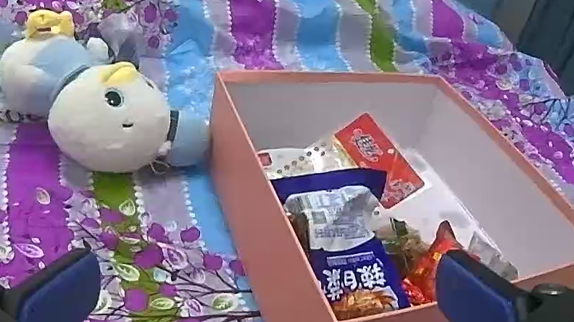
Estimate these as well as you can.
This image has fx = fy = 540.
Query: Suppose a robot must pull the plush doll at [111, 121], not push it, so it lines up with the image centre. Which side of the plush doll should the gripper hold, right or left?
Result: right
Query: If the arm was aimed at the red packet at [369, 147] but stopped at the plush doll, on which side of its target did it miss, right or left?
Result: left
Query: Suppose the photo fades out column by column, beginning on the right. Is the pink box at [441, 134] gone before the middle of the picture?
Result: yes
